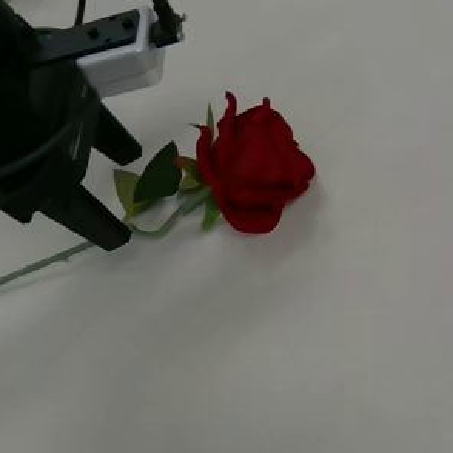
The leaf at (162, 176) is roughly 1 inch across.
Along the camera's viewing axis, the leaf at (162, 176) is 18 inches out.
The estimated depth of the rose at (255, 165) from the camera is 15 inches.
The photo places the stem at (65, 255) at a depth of 19 inches.
